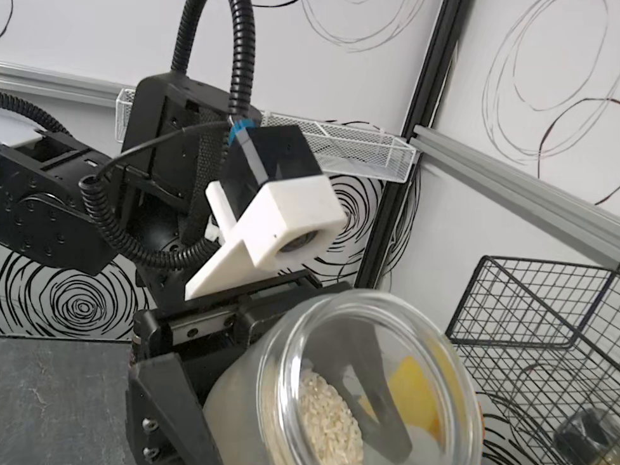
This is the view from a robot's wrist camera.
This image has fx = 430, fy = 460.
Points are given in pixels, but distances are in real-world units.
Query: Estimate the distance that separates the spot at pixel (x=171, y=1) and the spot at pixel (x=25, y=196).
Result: 47.1 centimetres
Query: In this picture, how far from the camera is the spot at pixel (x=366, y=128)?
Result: 77.0 centimetres
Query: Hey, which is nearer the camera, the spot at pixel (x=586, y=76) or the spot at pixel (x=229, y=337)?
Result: the spot at pixel (x=229, y=337)
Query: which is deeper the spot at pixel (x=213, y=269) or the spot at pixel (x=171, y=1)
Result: the spot at pixel (x=171, y=1)
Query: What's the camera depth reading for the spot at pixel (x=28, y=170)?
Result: 23.1 centimetres
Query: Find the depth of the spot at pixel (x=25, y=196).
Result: 23.5 centimetres
